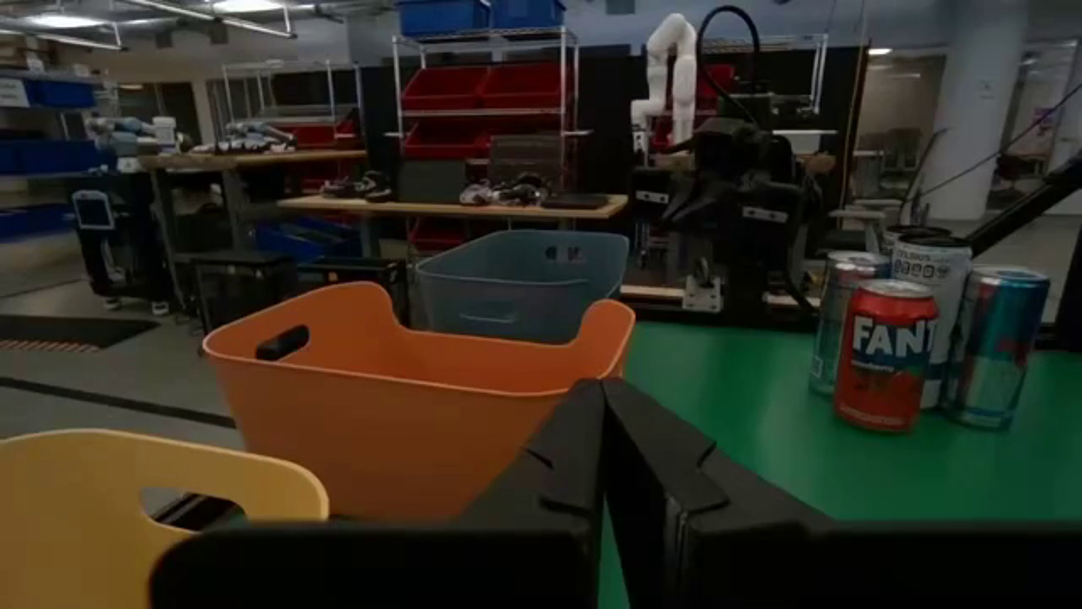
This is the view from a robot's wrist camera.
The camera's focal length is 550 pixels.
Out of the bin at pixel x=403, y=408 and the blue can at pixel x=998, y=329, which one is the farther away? blue can
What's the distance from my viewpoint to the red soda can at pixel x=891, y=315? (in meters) 0.439
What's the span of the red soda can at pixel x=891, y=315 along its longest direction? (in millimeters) 125
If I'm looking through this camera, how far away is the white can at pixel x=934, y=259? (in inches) 17.9
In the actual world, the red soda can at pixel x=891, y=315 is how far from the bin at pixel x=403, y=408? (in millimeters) 386
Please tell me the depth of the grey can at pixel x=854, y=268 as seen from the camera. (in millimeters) 496
